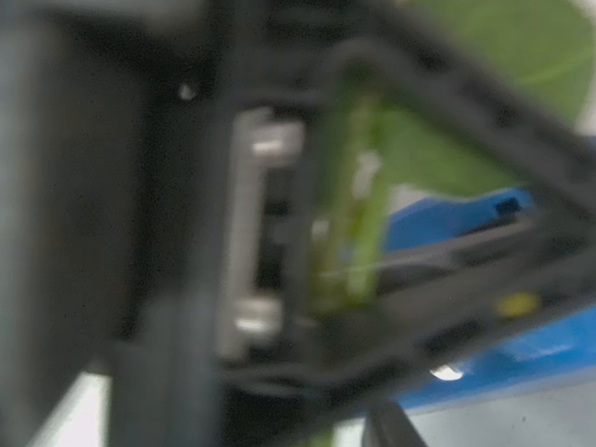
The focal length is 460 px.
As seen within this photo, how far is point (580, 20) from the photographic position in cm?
7.8

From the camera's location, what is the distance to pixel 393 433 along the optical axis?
0.088 metres

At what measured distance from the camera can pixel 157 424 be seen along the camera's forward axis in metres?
0.061

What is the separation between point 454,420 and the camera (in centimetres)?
16.6

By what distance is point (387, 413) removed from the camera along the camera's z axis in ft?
0.305
